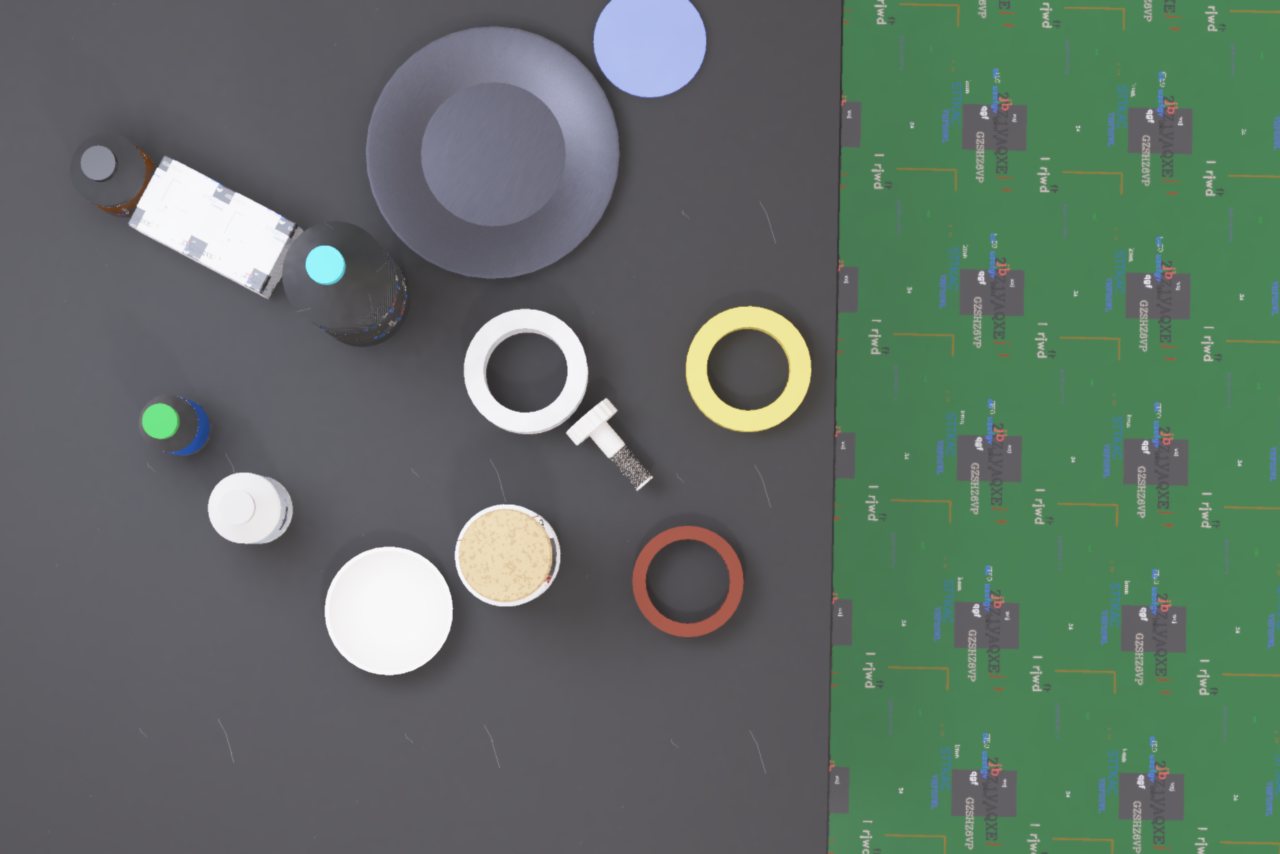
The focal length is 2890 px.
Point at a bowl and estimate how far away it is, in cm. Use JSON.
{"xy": [388, 610], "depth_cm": 261.3}
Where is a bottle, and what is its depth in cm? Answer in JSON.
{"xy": [175, 425], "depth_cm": 249.1}
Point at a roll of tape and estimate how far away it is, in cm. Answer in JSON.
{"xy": [720, 613], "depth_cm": 259.3}
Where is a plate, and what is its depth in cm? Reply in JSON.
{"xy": [492, 152], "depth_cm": 263.2}
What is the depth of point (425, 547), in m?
2.62
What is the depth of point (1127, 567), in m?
3.56
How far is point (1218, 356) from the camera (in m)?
3.57
